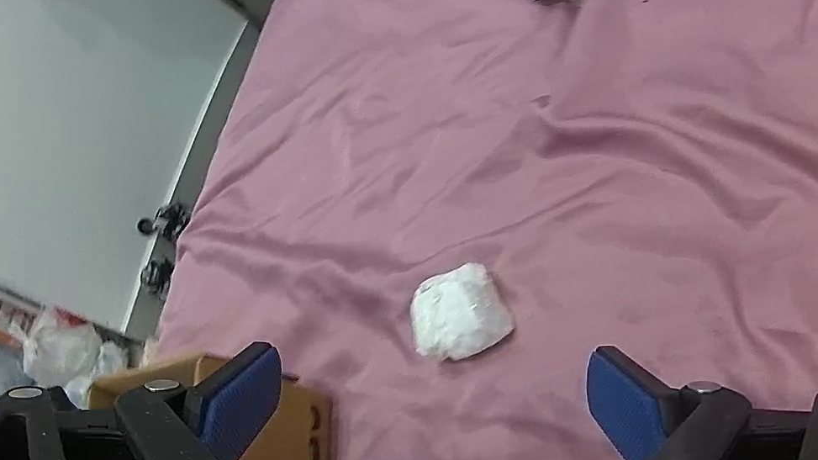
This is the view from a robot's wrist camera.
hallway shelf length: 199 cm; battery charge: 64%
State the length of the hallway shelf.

The hallway shelf is 199 cm long.

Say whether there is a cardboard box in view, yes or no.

Yes, there is a cardboard box in view.

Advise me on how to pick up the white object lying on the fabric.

Grip it gently from both sides.

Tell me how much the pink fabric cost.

Can't tell from the photo.

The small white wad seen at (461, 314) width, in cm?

4.6

